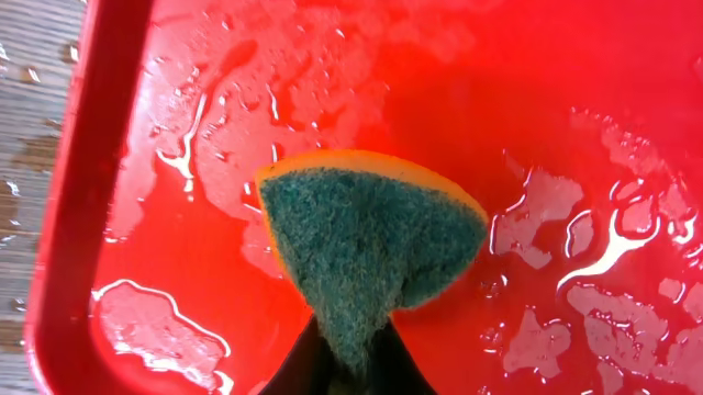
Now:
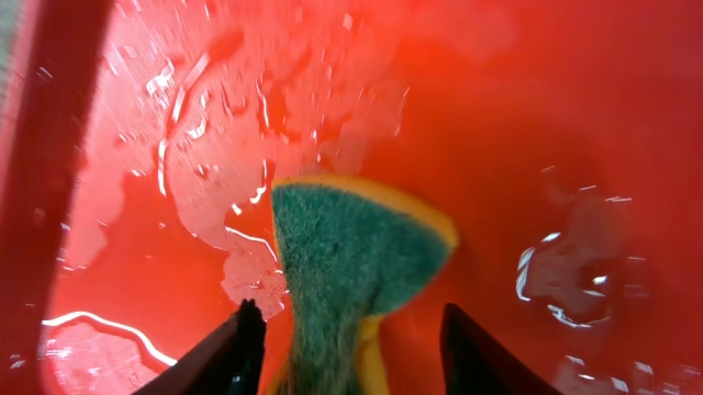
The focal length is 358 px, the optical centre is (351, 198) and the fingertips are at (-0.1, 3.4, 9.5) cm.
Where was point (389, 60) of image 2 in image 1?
[373, 64]
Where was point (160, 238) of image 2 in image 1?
[189, 211]
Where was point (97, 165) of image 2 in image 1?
[136, 152]
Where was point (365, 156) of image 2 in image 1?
[357, 140]
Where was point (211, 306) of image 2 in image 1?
[233, 270]
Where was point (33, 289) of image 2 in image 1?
[83, 258]
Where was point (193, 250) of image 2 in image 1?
[217, 220]
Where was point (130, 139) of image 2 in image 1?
[163, 131]
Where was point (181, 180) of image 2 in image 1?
[206, 163]
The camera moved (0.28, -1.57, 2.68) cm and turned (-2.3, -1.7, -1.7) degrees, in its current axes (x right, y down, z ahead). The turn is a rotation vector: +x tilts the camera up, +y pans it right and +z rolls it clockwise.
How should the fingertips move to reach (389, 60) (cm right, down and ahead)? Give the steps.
Match in image 1: (373, 64)
Lens distortion: small, but the shift is too small to rely on once the turn is undone
Estimated depth ≈ 11.9 cm
Right of the camera = (x − centre x) × depth / focal length = (389 − 351) × 11.9 / 358 = 1.3 cm
Down from the camera = (y − centre y) × depth / focal length = (60 − 198) × 11.9 / 358 = -4.6 cm
Offset = (right, down, depth) − fingertips = (1.3, -4.6, 11.9) − (-0.1, 3.4, 9.5) = (1.4, -8.0, 2.4) cm
Between the fingers? no
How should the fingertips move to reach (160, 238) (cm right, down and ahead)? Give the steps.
Match in image 1: (189, 211)
Lens distortion: small
With the camera's turn undone = (189, 211) rotated by (2.3, 1.7, 1.7) degrees = (202, 192)
Parallax in y = 192 − 238 = -46 px
Pixels from centre = 192 − 198 = -6 px
Depth = (focal length × move down − pixels from centre × move ahead) / parallax = (358 × (-1.57) − (-6) × 2.68) / (-46) = (-562.06 − (-16.08)) / (-46) = -545.98 / (-46) = 11.9 cm
Right of the camera = (x − centre x) × depth / focal length = (160 − 351) × 11.9 / 358 = -6.3 cm
Down from the camera = (y − centre y) × depth / focal length = (238 − 198) × 11.9 / 358 = 1.3 cm
Offset = (right, down, depth) − fingertips = (-6.3, 1.3, 11.9) − (-0.1, 3.4, 9.5) = (-6.2, -2.1, 2.4) cm
Between the fingers? no
